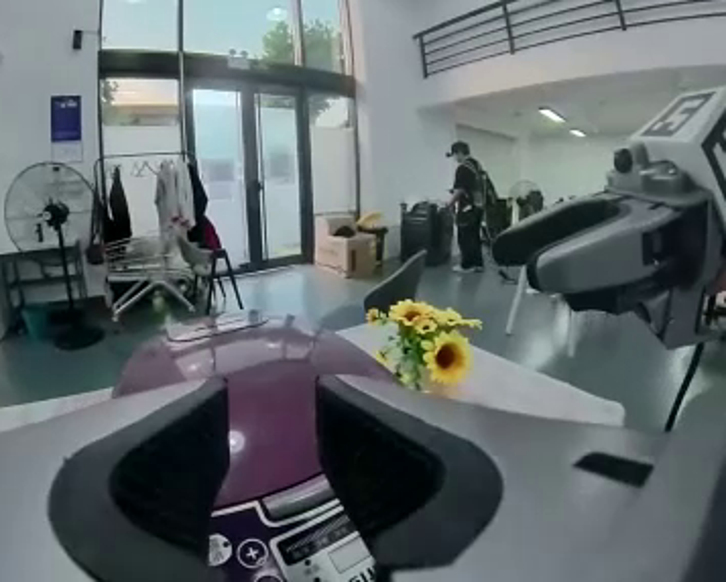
what depth is the spot at <64, 263> at
Use feet.
Answer: 5.2 feet
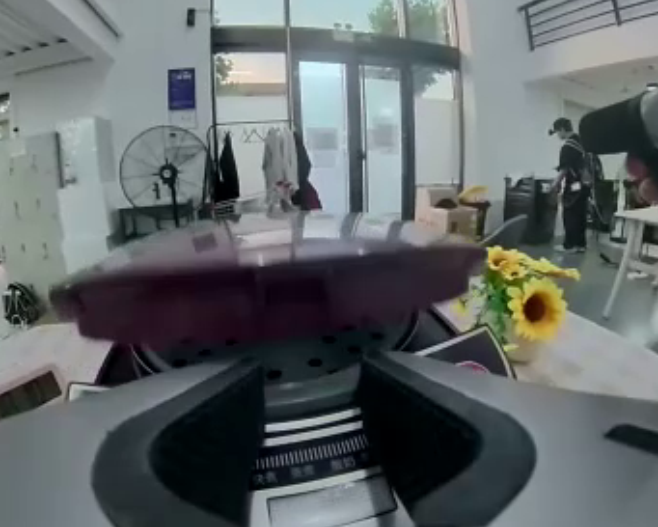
what depth is the spot at <473, 56> at
Use feet.
Answer: 11.1 feet
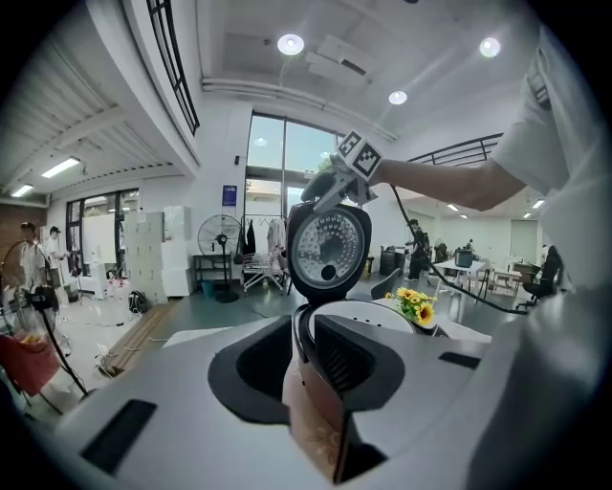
what depth is the spot at <291, 134> at
Use feet.
Answer: 11.4 feet
